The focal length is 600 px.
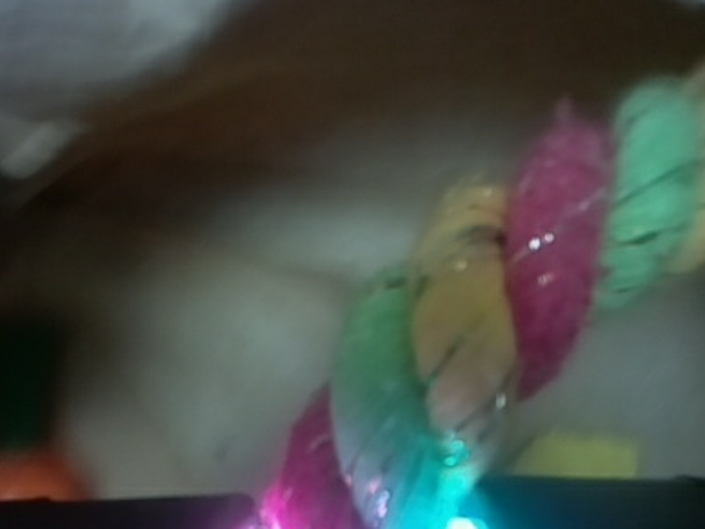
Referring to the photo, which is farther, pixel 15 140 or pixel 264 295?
pixel 264 295

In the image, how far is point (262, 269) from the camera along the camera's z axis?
138mm

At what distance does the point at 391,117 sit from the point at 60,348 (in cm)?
9.5

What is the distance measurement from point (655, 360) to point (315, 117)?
0.089 m

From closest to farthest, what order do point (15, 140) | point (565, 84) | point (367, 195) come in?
point (15, 140) → point (565, 84) → point (367, 195)

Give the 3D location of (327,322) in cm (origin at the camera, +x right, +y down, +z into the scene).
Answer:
(-0.6, 1.3, 13.6)

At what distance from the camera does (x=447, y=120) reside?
122mm

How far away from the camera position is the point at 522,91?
115mm

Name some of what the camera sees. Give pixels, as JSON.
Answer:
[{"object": "multicolored rope", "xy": [511, 349]}]

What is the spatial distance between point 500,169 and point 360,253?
3.5 cm

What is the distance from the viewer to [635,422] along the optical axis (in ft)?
0.416

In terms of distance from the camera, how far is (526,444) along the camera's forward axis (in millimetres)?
128

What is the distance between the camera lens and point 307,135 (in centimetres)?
13.0

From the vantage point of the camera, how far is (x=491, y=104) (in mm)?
118

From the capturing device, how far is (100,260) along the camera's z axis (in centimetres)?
14.2

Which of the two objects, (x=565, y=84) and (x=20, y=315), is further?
(x=20, y=315)

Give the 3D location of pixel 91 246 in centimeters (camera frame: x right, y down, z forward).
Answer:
(-6.2, -0.5, 14.2)
